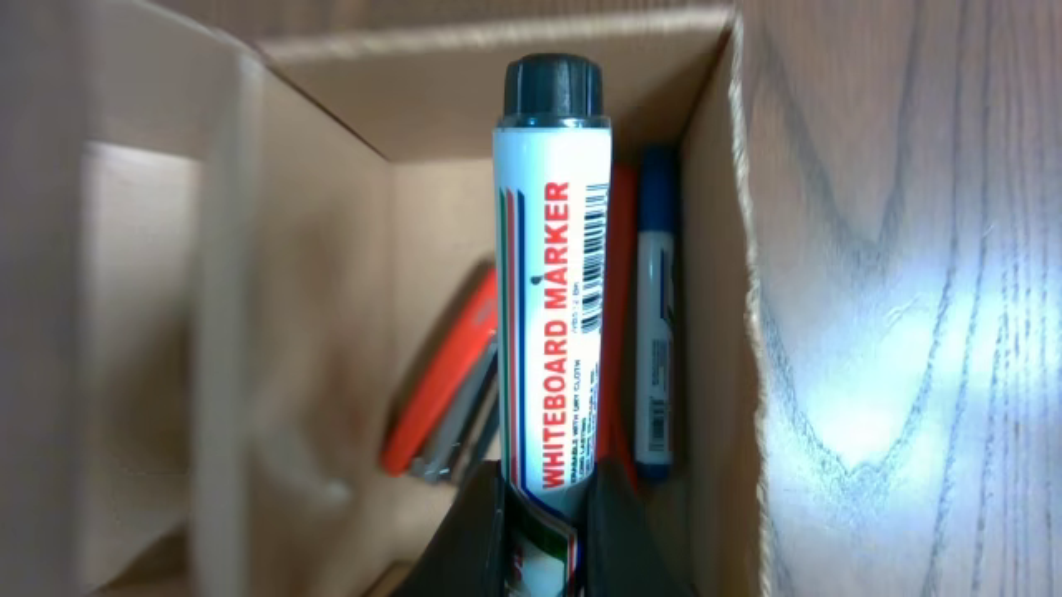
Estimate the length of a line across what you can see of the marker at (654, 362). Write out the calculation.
True span ≈ 13.7 cm
Edges: (652, 480), (659, 146)
Span in the image = √((659 − 652)² + (480 − 146)²) = 334 px
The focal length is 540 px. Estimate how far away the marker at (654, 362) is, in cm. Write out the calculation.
Depth = focal length × true span / span in the image = 540 × 13.7 / 334 = 22.1 cm
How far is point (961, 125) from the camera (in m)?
0.223
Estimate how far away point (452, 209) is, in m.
0.240
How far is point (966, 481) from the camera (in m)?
0.215
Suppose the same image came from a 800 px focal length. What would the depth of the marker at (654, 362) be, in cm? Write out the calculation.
Depth = focal length × true span / span in the image = 800 × 13.7 / 334 = 32.8 cm
